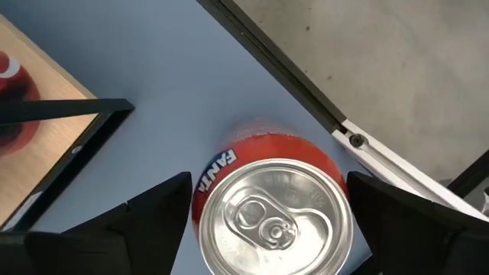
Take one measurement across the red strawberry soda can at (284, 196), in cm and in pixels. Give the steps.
True span ~ 5.5 cm
Edges: (193, 198), (346, 196)
Apparent span = sqrt((346 - 193)**2 + (198 - 196)**2) = 153 px
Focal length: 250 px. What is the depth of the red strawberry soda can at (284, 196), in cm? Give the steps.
Depth = focal length * true span / apparent span = 250 * 5.5 / 153 = 9.0 cm
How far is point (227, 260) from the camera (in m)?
0.086
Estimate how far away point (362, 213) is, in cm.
9.4
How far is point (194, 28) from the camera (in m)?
0.190
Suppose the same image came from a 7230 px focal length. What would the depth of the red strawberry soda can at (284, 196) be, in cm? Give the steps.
Depth = focal length * true span / apparent span = 7230 * 5.5 / 153 = 259.9 cm
